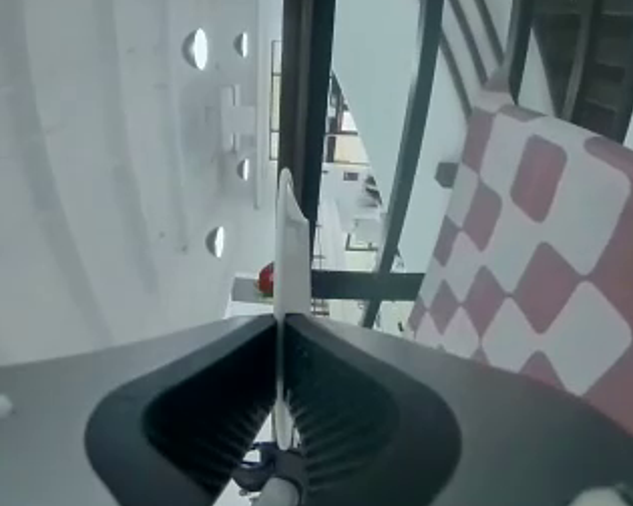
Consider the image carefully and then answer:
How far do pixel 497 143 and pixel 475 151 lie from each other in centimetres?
5.7

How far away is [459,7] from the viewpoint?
1445 mm

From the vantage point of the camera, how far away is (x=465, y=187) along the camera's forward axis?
45.8 cm

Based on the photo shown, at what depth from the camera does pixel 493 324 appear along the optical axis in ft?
1.301

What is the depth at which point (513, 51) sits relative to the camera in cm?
43.7

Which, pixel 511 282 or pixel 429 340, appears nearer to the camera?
pixel 511 282

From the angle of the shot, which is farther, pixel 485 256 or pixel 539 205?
pixel 485 256

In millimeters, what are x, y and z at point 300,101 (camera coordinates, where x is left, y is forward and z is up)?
(24, 457, 248)

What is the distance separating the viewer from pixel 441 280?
55.1cm

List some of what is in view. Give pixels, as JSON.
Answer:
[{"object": "plate", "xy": [286, 239]}]

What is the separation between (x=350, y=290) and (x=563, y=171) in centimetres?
55.9

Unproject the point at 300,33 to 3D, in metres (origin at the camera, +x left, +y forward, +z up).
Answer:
(0.020, 0.389, 0.337)

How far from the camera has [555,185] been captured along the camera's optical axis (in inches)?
10.87

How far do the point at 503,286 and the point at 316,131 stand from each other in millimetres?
374

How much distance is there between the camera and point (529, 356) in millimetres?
323

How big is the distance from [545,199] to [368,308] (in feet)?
1.891

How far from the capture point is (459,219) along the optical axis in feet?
1.586
